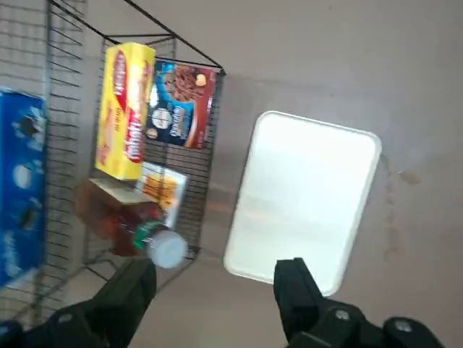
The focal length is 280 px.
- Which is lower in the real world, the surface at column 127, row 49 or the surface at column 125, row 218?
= surface at column 127, row 49
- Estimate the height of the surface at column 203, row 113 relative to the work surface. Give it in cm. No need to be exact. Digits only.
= 6
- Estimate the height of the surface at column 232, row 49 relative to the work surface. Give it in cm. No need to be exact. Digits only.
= 0
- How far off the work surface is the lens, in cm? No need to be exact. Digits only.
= 62
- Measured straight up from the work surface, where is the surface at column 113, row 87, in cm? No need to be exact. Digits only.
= 19
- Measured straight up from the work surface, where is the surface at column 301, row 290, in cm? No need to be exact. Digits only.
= 51
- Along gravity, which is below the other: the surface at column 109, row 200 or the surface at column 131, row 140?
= surface at column 131, row 140
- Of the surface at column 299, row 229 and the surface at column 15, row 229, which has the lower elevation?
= surface at column 299, row 229
